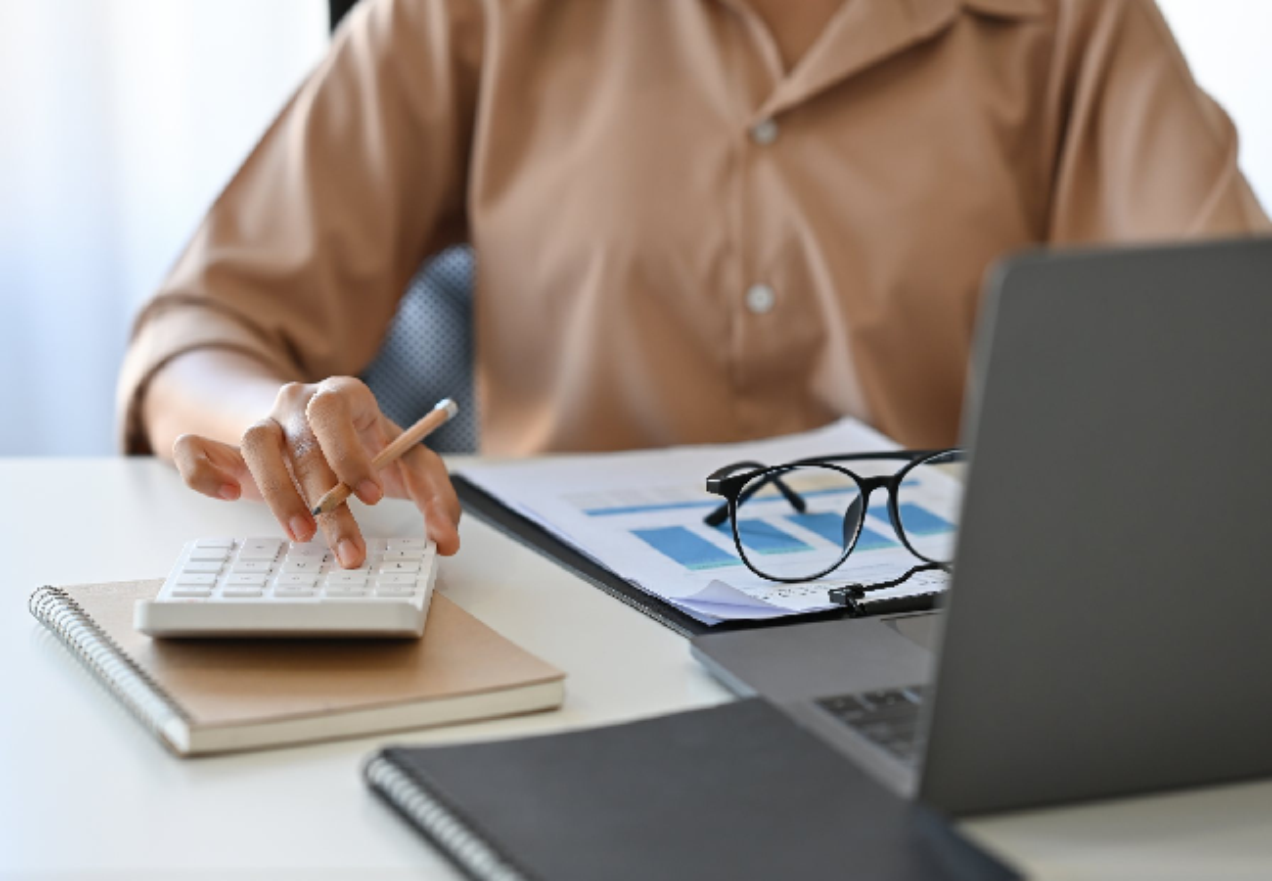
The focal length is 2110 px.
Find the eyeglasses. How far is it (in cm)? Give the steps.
Position in the image: (838, 511)
Opposite edges: (703, 519), (959, 500)
Size in pixels = sqrt((959 - 703)**2 + (519 - 500)**2) = 257 px
Actual size ~ 11.6 cm
Distance from the camera = focal length * actual size / size in pixels = 2110 * 11.6 / 257 = 95.2 cm
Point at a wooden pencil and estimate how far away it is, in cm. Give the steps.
Position in the image: (392, 451)
Opposite edges: (314, 513), (456, 404)
Size in pixels = sqrt((456 - 314)**2 + (513 - 404)**2) = 179 px
Actual size ~ 7.8 cm
Distance from the camera = focal length * actual size / size in pixels = 2110 * 7.8 / 179 = 91.9 cm
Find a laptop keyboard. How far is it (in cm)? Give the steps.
Position in the image: (883, 719)
Opposite edges: (822, 697), (922, 739)
Size in pixels = sqrt((922 - 822)**2 + (739 - 697)**2) = 108 px
Actual size ~ 3.6 cm
Distance from the camera = focal length * actual size / size in pixels = 2110 * 3.6 / 108 = 70.3 cm
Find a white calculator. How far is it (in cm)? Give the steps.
Position in the image: (294, 590)
Opposite edges: (137, 602), (431, 582)
Size in pixels = sqrt((431 - 137)**2 + (602 - 582)**2) = 295 px
Actual size ~ 10.7 cm
Distance from the camera = focal length * actual size / size in pixels = 2110 * 10.7 / 295 = 76.5 cm
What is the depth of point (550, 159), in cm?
127.1
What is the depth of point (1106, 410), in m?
0.620
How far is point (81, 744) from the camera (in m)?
0.709
